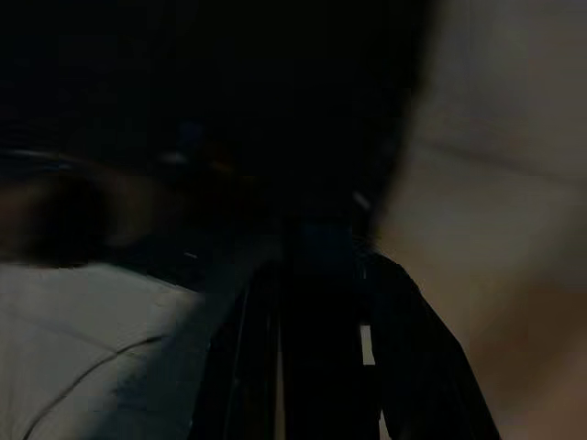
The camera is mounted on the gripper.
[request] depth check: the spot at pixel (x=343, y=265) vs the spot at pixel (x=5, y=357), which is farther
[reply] The spot at pixel (x=5, y=357).
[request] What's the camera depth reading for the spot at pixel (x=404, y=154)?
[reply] 0.57 m.
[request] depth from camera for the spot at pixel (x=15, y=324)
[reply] 0.82 m.
